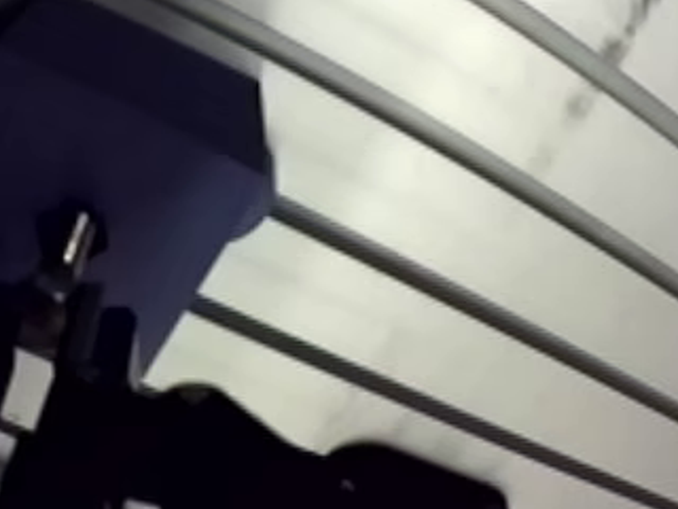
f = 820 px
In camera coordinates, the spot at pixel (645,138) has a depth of 283 mm.
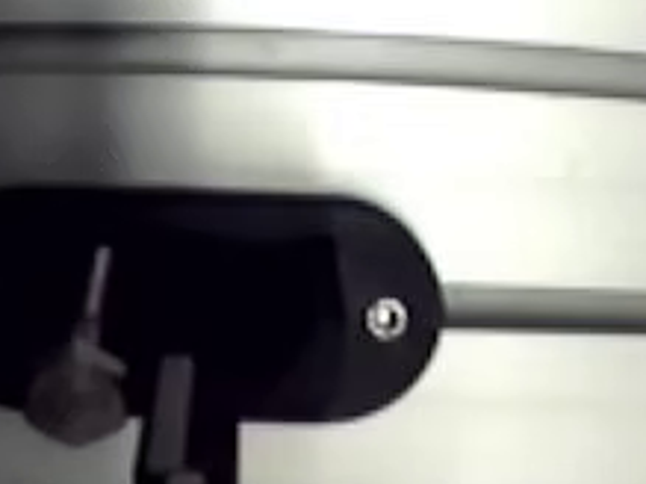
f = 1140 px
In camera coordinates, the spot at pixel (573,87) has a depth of 230 mm.
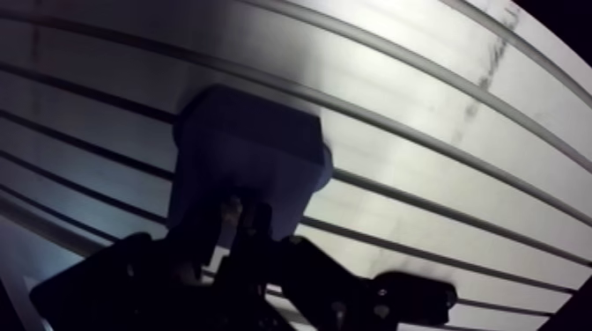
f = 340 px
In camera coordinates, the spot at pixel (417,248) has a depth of 295 mm.
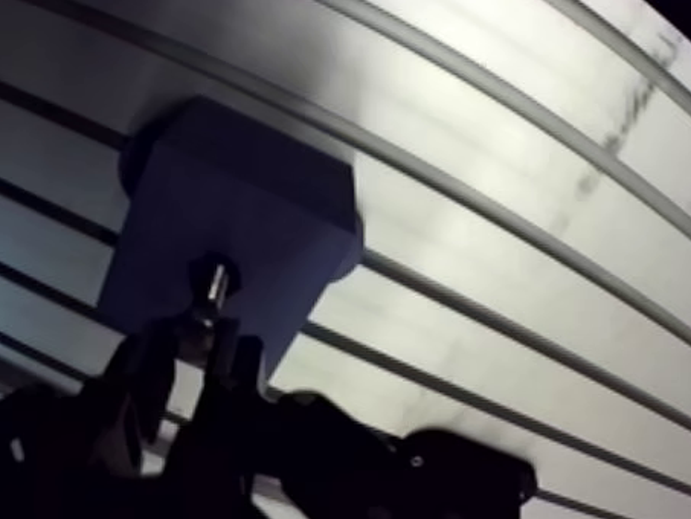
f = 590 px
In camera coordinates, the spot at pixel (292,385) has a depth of 317 mm.
